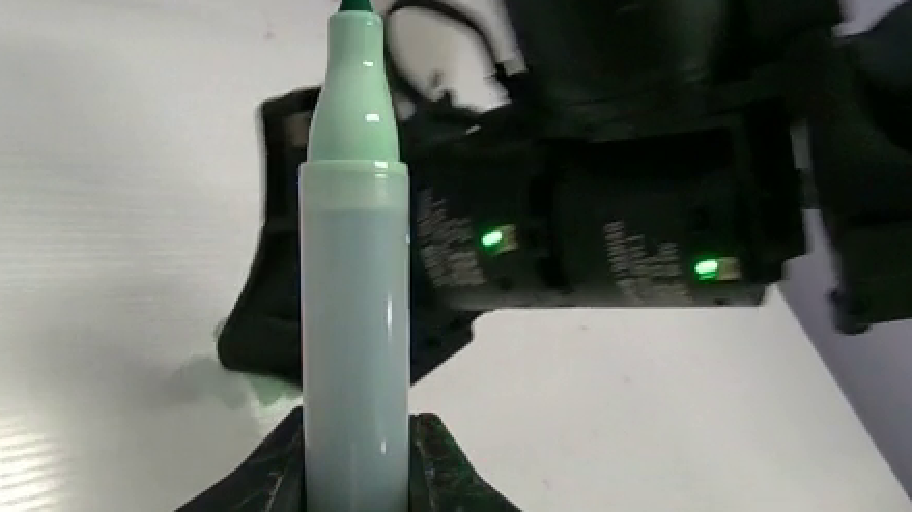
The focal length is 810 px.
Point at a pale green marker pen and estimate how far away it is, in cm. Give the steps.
Pixel: (355, 347)
Edge pixels: (303, 361), (409, 361)
Size in the image = 409 − 303 = 106 px
Physical size ≈ 1.4 cm
Depth = focal length × physical size ÷ size in the image = 810 × 1.4 ÷ 106 = 10.7 cm
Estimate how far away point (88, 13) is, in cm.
41.4
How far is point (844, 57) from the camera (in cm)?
16.9
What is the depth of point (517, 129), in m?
0.22
